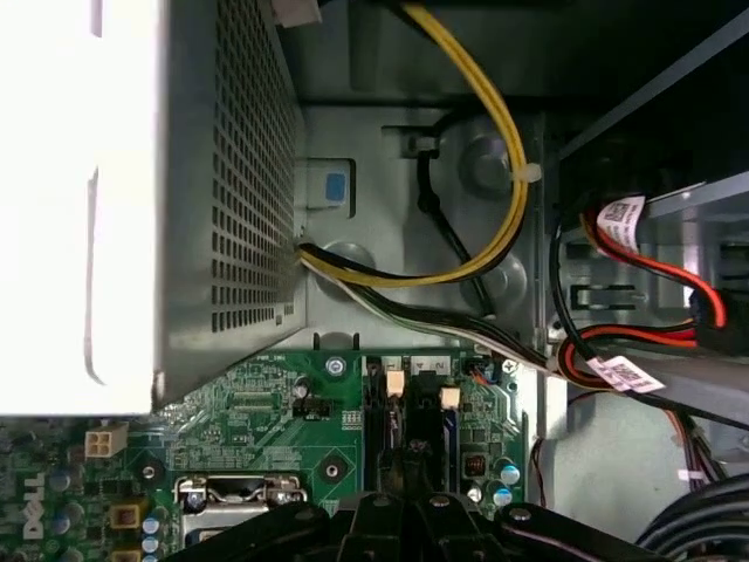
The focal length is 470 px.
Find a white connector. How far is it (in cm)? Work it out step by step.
Position in the image: (108, 439)
Opposite edges: (105, 425), (107, 456)
Span in the image = √((107 − 105)² + (456 − 425)²) = 31 px
Actual span ≈ 1.2 cm
Distance from the camera = focal length × actual span ÷ span in the image = 470 × 1.2 ÷ 31 = 18.2 cm
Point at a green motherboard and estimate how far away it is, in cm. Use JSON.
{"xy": [136, 488], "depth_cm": 18.9}
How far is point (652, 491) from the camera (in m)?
0.215
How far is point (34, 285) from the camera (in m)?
0.051
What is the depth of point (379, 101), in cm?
20.4
